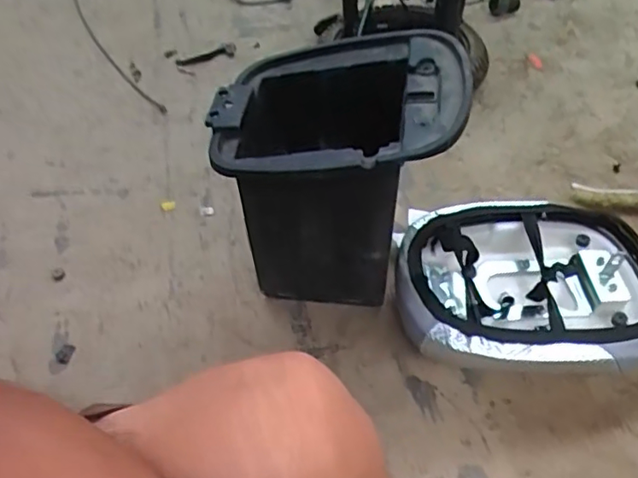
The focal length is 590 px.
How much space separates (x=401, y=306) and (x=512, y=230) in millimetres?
206

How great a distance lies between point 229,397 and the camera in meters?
0.336

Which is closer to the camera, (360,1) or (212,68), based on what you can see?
(212,68)

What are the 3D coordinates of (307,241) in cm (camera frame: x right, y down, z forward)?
(-1.5, 0.3, 76.9)

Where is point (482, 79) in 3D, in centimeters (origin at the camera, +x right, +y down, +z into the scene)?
(32.4, -31.5, 115.0)

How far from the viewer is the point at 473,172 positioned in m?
1.044

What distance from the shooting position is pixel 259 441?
324 millimetres

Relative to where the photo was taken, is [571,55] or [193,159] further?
[571,55]

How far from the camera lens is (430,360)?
0.810m

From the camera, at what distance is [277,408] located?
1.100 ft

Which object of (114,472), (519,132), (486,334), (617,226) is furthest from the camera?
(519,132)

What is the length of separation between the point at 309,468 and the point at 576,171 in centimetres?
88.2

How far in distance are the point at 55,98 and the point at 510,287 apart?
0.879 meters

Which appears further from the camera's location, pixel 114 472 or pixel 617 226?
pixel 617 226

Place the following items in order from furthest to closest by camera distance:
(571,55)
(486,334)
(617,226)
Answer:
(571,55), (617,226), (486,334)

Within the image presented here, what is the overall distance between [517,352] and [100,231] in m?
0.699

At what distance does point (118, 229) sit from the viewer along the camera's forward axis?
1.011 meters

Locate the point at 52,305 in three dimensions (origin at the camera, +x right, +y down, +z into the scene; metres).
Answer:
(-0.391, 0.097, 0.903)

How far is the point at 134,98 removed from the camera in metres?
1.155

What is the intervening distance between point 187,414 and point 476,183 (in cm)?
79.5

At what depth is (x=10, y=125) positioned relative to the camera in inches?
43.87

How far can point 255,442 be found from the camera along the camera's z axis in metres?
0.323

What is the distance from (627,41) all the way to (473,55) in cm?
40.9
